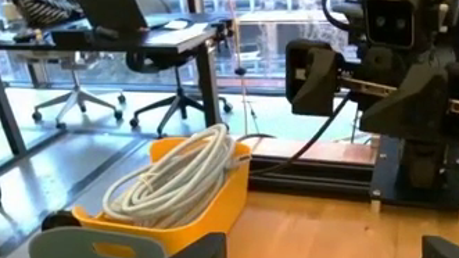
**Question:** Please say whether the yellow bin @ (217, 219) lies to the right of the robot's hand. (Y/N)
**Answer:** N.

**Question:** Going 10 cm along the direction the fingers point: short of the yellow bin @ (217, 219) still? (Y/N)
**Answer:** Y.

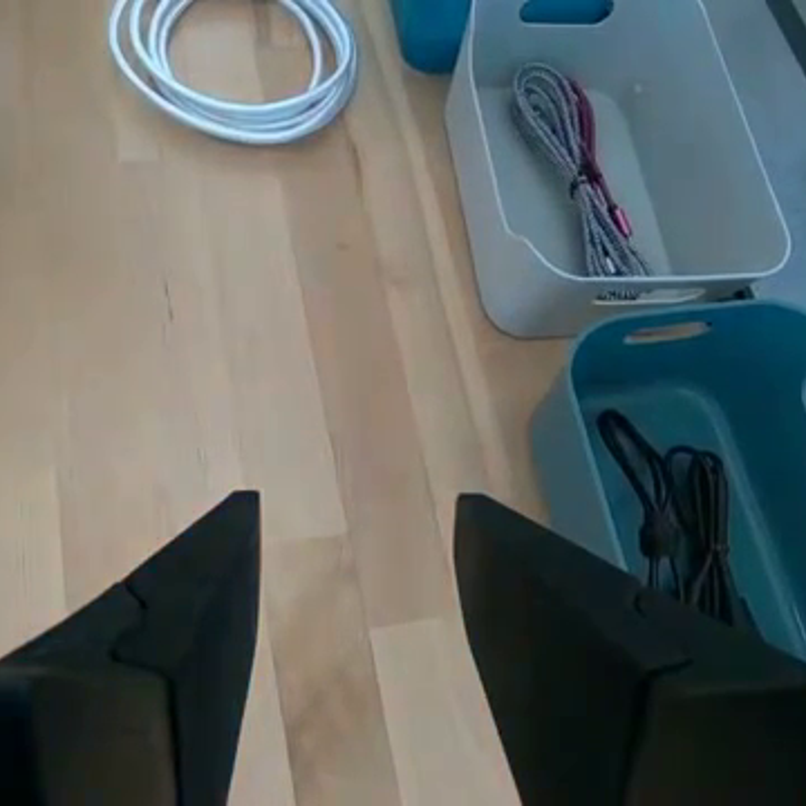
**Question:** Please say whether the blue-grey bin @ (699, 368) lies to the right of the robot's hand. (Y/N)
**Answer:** Y.

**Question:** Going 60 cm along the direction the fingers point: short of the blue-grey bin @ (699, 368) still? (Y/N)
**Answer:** N.

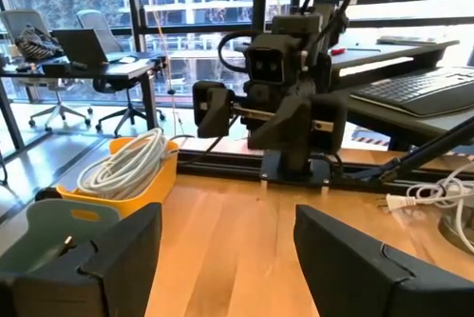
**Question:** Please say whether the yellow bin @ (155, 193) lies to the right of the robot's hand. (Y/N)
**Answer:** N.

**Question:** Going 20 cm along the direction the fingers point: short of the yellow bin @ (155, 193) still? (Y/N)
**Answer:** Y.

